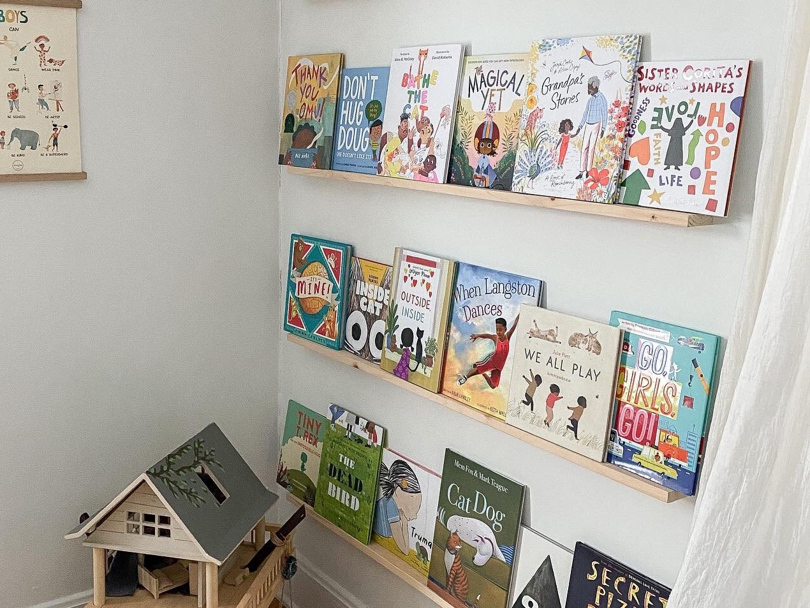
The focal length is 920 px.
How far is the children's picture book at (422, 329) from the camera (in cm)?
199.9
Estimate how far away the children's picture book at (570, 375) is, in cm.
165.3
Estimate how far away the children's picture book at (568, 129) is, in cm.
161.4
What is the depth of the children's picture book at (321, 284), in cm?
234.8
